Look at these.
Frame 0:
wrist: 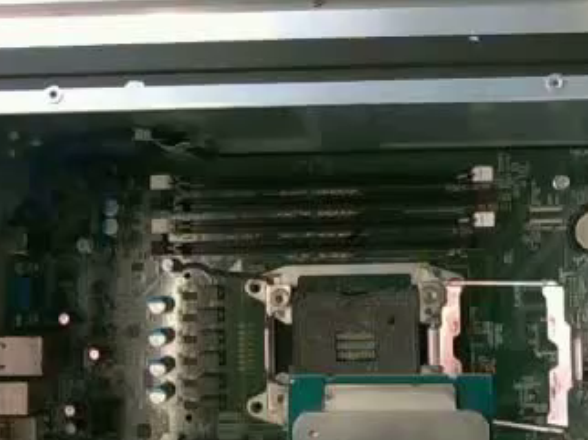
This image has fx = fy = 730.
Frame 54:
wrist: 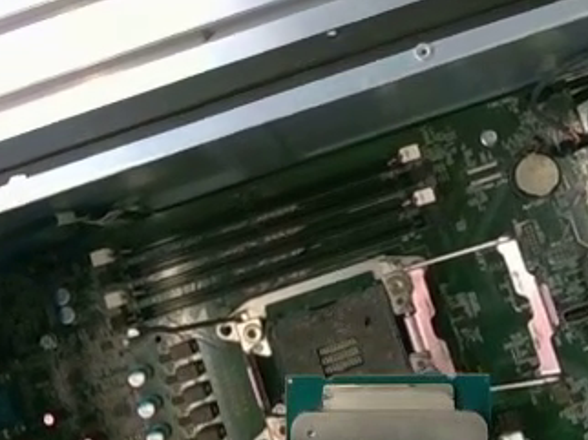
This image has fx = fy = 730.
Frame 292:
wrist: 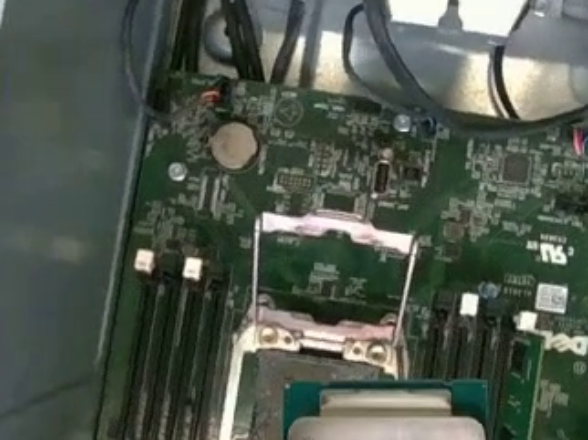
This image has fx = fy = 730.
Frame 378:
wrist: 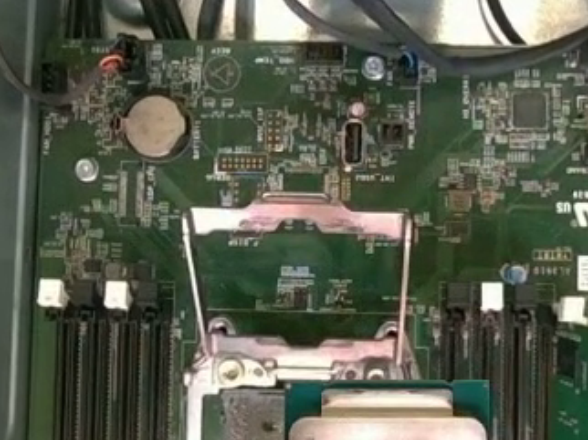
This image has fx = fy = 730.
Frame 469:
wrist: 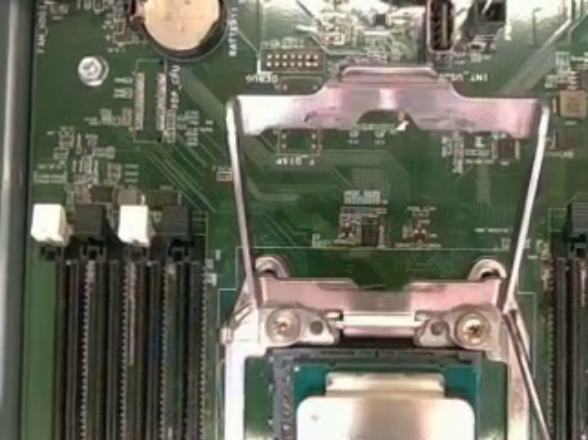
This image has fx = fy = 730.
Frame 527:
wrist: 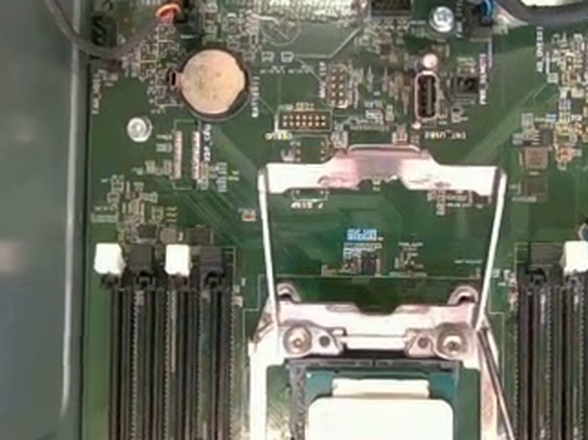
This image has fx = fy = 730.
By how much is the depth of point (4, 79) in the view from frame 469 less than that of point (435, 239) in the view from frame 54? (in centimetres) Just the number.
15.2
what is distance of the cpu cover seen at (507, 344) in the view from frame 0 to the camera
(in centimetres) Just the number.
33.4
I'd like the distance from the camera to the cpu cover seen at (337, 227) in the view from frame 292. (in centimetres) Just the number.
26.8
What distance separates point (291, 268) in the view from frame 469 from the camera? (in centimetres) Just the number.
18.5
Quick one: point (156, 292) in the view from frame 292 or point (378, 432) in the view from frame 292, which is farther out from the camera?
point (156, 292) in the view from frame 292
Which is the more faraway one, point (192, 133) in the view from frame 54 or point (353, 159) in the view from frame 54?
point (353, 159) in the view from frame 54
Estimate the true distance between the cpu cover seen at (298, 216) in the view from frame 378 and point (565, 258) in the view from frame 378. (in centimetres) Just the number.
8.8
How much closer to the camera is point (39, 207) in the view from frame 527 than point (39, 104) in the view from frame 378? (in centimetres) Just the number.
4.0
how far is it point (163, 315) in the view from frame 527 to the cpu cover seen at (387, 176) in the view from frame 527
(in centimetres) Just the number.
8.0
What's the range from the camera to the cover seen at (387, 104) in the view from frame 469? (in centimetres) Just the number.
17.5
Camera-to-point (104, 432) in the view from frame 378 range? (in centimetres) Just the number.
24.0
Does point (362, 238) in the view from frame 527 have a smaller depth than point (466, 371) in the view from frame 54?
yes
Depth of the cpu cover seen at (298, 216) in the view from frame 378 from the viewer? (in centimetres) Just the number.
23.5
